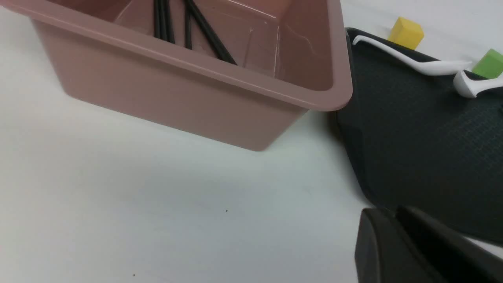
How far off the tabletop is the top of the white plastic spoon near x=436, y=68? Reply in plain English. Measured up from the tabletop, the highest point of the white plastic spoon near x=436, y=68 is at 3.1 centimeters.
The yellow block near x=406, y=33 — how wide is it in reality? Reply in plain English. The width of the yellow block near x=406, y=33 is 4.3 centimeters.
